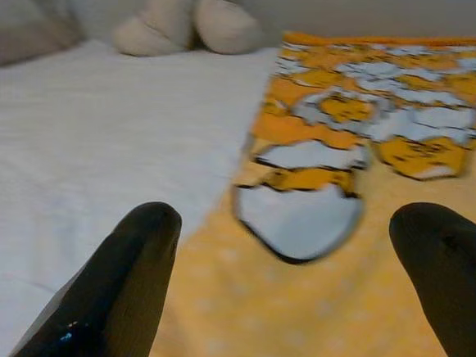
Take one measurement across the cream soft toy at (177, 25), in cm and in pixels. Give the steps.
Real span ≈ 42.2 cm
Endpoints: (120, 25), (259, 25)
Span in the image = 259 − 120 = 139 px
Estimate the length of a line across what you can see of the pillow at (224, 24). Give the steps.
Real span ≈ 18.3 cm
Endpoints: (196, 24), (258, 24)
Span in the image = 258 − 196 = 62 px
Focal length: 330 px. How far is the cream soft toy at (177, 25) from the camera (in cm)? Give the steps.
Distance from the camera = focal length × real span / span in the image = 330 × 42.2 / 139 = 100.2 cm
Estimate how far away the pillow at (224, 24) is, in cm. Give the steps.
Distance from the camera = focal length × real span / span in the image = 330 × 18.3 / 62 = 97.4 cm
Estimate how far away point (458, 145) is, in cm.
43.1
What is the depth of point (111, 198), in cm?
37.3
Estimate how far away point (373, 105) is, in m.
0.559
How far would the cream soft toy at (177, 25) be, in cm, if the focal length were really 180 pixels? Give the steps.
Distance from the camera = focal length × real span / span in the image = 180 × 42.2 / 139 = 54.6 cm
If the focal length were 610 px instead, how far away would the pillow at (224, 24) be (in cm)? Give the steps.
Distance from the camera = focal length × real span / span in the image = 610 × 18.3 / 62 = 180.0 cm
